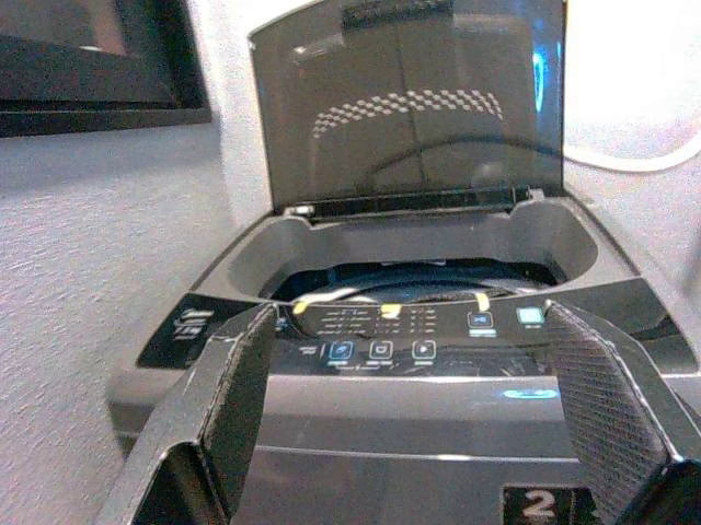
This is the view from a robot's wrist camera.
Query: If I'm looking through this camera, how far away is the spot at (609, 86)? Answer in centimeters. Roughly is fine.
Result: 67 centimeters.
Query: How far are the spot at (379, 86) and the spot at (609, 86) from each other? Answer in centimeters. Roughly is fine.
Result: 36 centimeters.
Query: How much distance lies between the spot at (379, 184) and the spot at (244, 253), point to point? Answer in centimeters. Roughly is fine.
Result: 22 centimeters.
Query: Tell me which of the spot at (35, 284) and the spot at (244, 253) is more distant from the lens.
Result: The spot at (244, 253).
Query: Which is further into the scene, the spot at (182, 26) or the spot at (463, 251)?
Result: The spot at (182, 26).
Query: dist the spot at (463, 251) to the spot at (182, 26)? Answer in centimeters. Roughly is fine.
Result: 59 centimeters.
